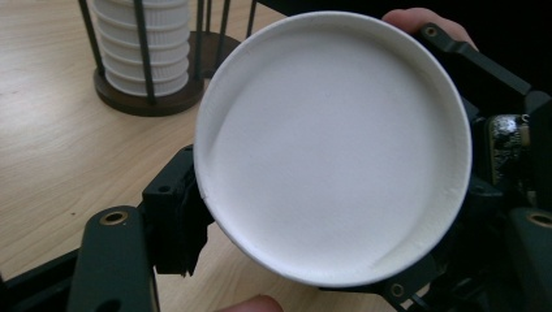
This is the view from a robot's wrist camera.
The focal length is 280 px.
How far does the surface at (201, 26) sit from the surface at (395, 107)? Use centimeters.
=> 24.5 centimetres.
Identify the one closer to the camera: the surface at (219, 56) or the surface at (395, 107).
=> The surface at (395, 107).
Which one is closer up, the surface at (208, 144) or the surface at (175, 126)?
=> The surface at (208, 144).
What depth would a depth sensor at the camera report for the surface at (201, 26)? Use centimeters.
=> 27.3 centimetres.
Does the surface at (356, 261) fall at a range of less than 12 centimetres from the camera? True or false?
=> True.
